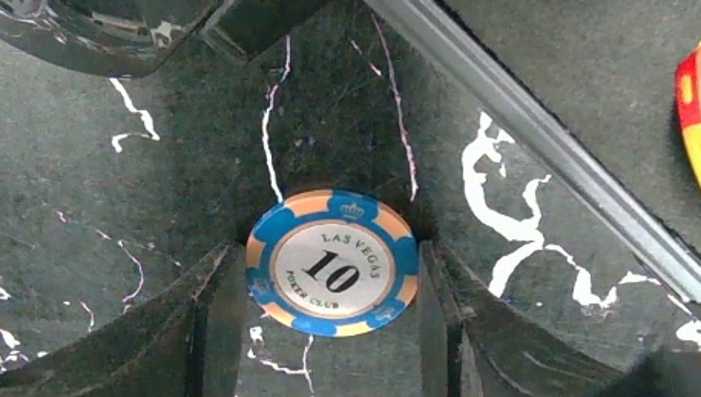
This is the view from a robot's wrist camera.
Tell me the distance from the camera to the surface at column 253, row 308.

~6.3 inches.

how far away is the surface at column 462, row 121 from the camera in this shot

~5.2 inches.

Check: the surface at column 654, row 16 nearer than 4 inches to camera?

Yes.

At what distance from the camera does the surface at column 565, row 149 appear?

~3.0 inches.

